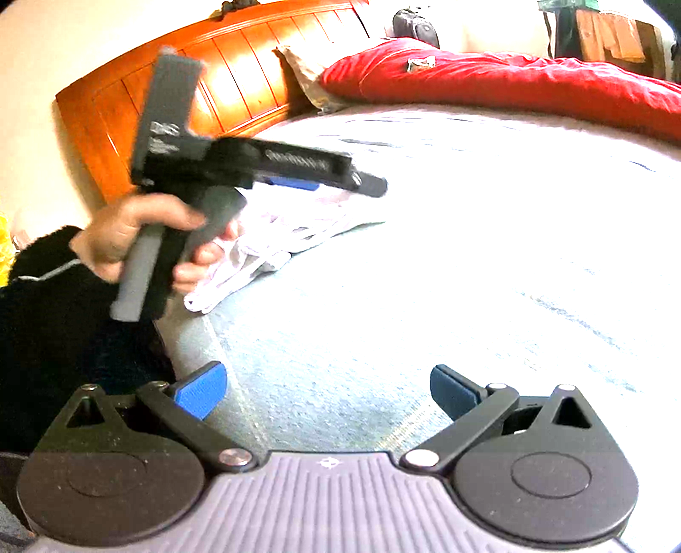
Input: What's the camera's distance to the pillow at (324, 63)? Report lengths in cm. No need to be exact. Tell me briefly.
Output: It's 97 cm away.
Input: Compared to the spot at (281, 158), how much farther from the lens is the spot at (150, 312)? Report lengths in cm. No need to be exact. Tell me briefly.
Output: Roughly 4 cm.
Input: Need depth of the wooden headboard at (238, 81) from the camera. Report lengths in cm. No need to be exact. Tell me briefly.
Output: About 94 cm from the camera.
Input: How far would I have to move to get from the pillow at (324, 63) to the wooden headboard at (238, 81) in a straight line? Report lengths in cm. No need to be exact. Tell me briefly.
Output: Somewhere around 33 cm.
